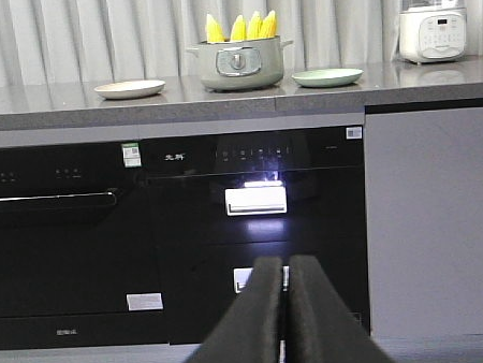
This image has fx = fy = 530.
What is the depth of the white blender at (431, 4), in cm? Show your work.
Real size ≈ 22.0 cm
Endpoints: (401, 4), (464, 4)
Size in the image = 464 − 401 = 63 px
Depth = focal length × real size ÷ size in the image = 530 × 22.0 ÷ 63 = 185.1 cm
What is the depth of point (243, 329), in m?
0.09
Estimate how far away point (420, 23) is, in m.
1.68
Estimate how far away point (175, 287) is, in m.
1.52
